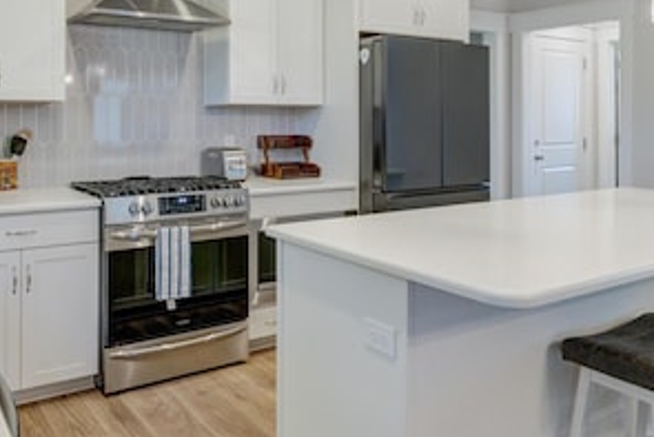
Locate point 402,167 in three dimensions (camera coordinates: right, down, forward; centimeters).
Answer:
(42, -31, 370)

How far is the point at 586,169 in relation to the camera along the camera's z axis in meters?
6.08

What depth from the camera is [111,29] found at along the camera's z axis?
3.40 metres

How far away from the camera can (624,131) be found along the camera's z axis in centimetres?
471

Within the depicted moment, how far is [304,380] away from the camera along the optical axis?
6.99 ft

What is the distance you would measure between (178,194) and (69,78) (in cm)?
95

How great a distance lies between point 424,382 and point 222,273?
170cm

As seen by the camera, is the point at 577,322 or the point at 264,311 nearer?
the point at 577,322

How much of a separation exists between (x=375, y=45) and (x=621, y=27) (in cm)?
213

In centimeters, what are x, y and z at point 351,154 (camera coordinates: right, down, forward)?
(13, -39, 378)

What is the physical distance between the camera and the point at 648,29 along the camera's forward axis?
4.47 meters

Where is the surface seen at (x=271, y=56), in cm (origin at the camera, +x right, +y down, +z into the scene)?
(-34, -97, 370)

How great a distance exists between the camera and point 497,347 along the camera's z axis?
1.95 meters

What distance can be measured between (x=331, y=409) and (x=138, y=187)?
1.60 meters

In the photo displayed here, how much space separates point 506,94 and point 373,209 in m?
2.36

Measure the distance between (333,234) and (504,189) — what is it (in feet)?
12.7

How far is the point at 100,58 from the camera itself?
338 cm

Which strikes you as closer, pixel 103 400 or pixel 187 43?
pixel 103 400

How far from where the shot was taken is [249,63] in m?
3.61

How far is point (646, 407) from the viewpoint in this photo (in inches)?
96.1

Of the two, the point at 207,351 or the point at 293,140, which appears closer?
the point at 207,351

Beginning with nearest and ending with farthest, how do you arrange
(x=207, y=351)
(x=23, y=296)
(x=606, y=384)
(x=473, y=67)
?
1. (x=606, y=384)
2. (x=23, y=296)
3. (x=207, y=351)
4. (x=473, y=67)

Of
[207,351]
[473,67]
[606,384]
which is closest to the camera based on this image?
[606,384]
